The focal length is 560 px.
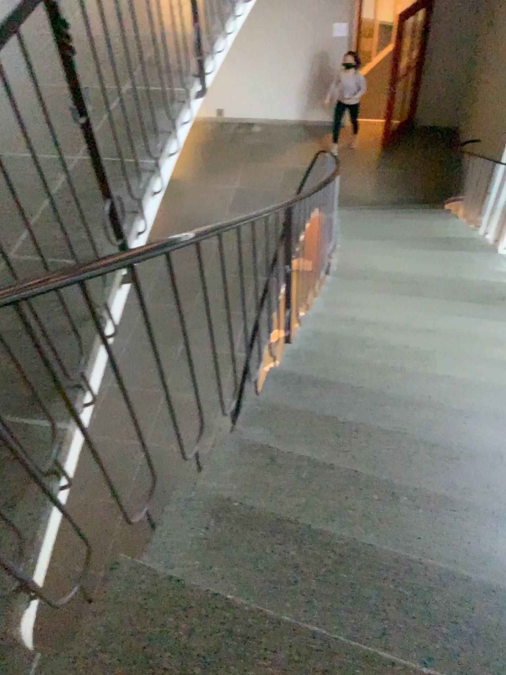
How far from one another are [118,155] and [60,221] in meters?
0.61

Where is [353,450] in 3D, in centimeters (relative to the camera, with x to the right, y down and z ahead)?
(37, 44, 207)

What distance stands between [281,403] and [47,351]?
1.09m

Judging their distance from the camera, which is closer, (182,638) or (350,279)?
(182,638)

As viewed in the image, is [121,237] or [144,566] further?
[121,237]

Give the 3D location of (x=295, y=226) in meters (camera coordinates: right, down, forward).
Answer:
(0.24, -0.57, 3.12)

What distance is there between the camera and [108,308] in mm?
1981

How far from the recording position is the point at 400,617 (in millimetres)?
1389

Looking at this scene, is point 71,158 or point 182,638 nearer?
point 182,638

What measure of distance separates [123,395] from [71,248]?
2.69 ft

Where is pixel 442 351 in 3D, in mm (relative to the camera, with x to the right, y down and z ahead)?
(1044, 111, 3080)

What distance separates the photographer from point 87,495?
118 centimetres

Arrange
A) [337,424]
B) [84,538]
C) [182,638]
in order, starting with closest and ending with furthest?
1. [84,538]
2. [182,638]
3. [337,424]

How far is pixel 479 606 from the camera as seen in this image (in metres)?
1.41

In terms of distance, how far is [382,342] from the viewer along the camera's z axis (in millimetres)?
3143

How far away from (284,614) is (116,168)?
6.17ft

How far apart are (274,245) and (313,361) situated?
66 centimetres

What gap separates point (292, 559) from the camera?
1.50 m

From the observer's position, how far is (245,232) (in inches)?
79.5

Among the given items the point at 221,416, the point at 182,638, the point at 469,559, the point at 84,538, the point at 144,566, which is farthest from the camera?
the point at 221,416

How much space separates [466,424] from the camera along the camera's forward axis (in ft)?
7.64

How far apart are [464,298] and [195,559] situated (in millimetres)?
3192

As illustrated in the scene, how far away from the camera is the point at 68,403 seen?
140 cm
